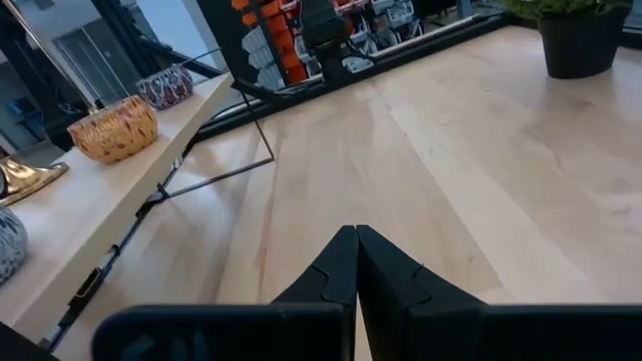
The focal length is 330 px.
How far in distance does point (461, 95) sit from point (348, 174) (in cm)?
21.8

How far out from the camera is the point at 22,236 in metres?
0.150

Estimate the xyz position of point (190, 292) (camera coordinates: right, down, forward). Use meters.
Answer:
(-0.136, 0.113, 0.329)

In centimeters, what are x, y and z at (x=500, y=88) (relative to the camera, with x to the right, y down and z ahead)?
(24.5, -12.9, 44.4)

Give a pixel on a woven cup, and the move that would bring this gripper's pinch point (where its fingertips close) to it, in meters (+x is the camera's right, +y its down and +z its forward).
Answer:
(111, 127), offset (-0.171, -0.060, 0.134)

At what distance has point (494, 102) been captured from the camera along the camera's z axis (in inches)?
16.55

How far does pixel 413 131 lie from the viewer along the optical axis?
43.2 cm

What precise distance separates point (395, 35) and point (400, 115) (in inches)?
75.46

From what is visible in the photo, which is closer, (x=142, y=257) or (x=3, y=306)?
(x=3, y=306)

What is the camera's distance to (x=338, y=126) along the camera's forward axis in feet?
1.763

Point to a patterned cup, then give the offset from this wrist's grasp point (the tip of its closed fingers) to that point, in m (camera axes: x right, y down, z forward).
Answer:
(165, 89), offset (-0.195, -0.126, 0.266)

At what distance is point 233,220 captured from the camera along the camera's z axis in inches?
16.28

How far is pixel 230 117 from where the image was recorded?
2.512ft

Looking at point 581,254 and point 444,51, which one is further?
point 444,51

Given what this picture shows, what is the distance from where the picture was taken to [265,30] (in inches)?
102.01

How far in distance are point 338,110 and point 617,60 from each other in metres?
0.393

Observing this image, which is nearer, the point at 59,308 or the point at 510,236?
the point at 59,308

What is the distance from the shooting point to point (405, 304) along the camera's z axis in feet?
0.190

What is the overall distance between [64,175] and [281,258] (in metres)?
0.208
